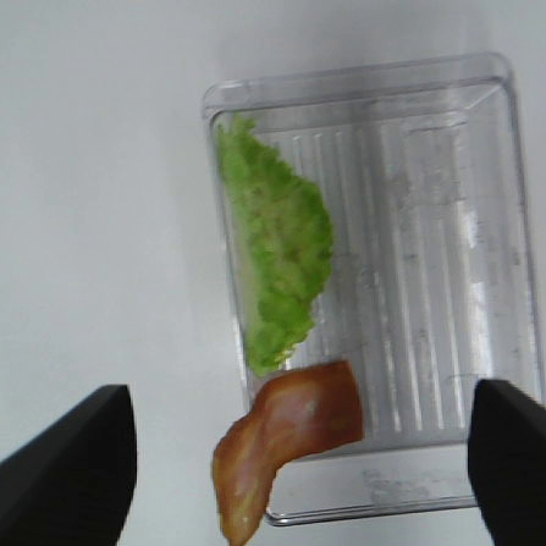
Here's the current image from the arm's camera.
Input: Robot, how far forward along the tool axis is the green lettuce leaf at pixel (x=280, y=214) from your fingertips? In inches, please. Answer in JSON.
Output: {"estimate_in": 7.2}
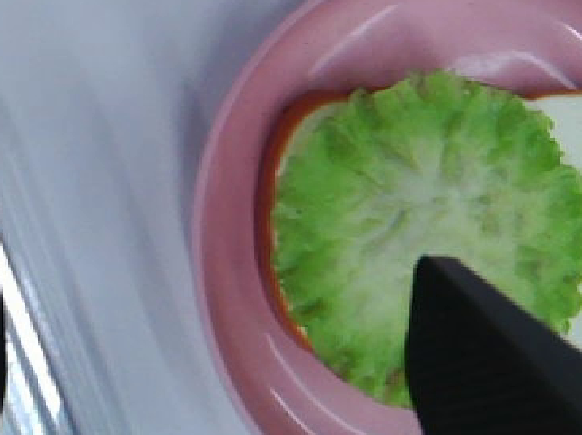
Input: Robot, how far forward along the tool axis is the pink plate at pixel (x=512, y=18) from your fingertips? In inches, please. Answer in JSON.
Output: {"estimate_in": 7.3}
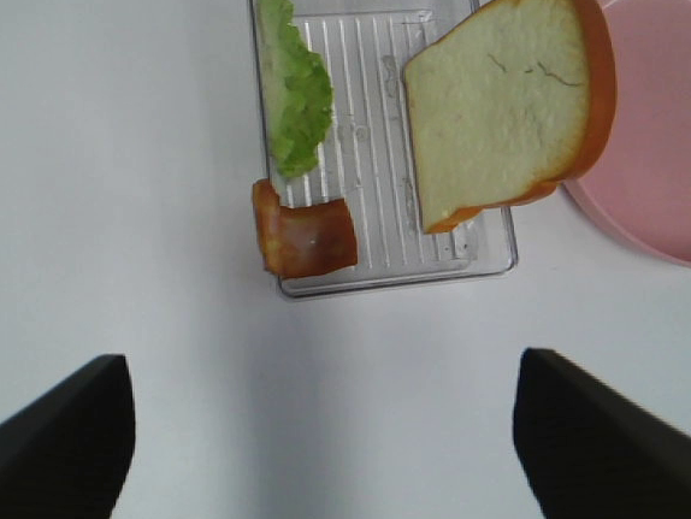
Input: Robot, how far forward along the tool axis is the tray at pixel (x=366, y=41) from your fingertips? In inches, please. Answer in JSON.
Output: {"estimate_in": 11.9}
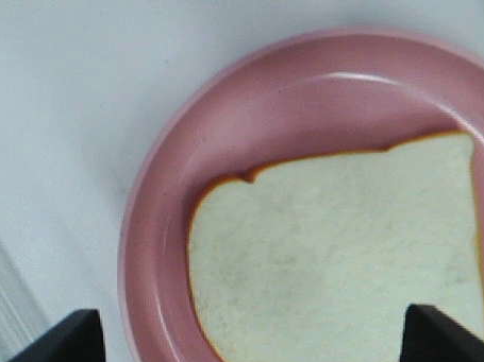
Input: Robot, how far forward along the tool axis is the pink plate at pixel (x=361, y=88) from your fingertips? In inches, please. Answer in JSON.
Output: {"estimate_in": 5.6}
